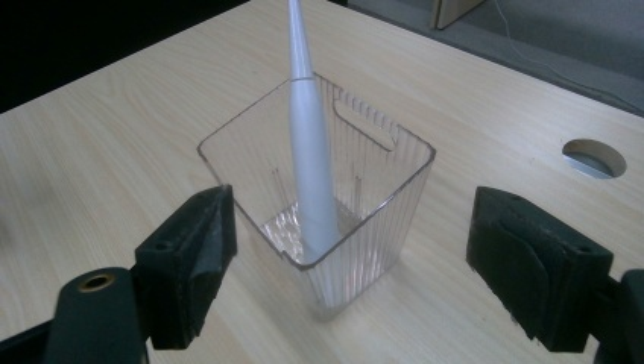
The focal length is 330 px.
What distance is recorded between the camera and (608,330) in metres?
0.063

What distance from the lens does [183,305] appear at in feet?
0.221

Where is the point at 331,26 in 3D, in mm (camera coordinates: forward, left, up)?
(487, -15, 230)

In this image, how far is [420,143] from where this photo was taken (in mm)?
173

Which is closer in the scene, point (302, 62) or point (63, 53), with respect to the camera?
point (302, 62)

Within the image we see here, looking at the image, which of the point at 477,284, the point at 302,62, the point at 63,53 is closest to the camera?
the point at 302,62

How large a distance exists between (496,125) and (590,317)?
0.313 meters

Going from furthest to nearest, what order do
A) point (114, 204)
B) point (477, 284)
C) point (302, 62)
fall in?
point (114, 204) → point (477, 284) → point (302, 62)

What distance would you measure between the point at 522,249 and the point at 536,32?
1.931 meters

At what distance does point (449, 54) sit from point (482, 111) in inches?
4.39

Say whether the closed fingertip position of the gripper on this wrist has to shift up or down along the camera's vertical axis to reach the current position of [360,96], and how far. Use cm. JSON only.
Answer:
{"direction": "up", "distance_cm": 10.6}

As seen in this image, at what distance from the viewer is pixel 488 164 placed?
0.308 m

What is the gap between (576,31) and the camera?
155.1 cm

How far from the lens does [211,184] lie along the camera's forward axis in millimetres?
318

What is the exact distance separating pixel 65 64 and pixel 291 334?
548mm

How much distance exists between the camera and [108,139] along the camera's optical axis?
37.0 cm

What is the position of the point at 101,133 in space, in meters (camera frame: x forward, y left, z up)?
(0.376, 0.251, 0.054)

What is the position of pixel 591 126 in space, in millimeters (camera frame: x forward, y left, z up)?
(330, -273, 56)

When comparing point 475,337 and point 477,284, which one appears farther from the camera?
point 477,284

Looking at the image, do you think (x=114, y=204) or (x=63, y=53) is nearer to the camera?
(x=114, y=204)

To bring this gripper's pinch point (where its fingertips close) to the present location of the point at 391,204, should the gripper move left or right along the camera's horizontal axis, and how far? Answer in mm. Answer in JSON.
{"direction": "right", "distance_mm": 25}

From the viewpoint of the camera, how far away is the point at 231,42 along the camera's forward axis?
482mm

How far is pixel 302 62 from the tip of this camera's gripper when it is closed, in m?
0.124

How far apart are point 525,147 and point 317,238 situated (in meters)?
0.237

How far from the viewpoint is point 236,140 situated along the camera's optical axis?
0.215m

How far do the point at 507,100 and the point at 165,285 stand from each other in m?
0.395

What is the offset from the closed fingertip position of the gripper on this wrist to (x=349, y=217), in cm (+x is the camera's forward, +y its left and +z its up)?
(16.8, -1.5, -2.4)
